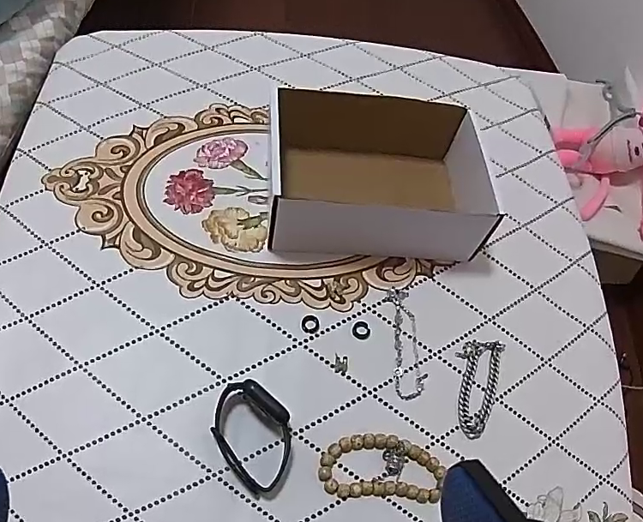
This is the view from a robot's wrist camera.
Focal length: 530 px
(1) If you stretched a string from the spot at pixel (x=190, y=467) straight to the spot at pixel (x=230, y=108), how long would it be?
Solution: around 33.5cm
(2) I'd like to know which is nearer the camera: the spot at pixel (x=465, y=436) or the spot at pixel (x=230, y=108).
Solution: the spot at pixel (x=465, y=436)
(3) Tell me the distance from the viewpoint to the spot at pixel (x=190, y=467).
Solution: around 32.4cm
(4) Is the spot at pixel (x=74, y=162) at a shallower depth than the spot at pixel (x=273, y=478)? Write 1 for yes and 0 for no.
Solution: 0
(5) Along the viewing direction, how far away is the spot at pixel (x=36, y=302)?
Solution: around 36.2cm
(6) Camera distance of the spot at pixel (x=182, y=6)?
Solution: around 129.1cm
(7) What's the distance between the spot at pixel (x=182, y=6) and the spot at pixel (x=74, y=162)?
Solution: around 106.1cm
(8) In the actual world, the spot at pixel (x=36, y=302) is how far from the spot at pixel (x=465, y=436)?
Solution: around 34.3cm
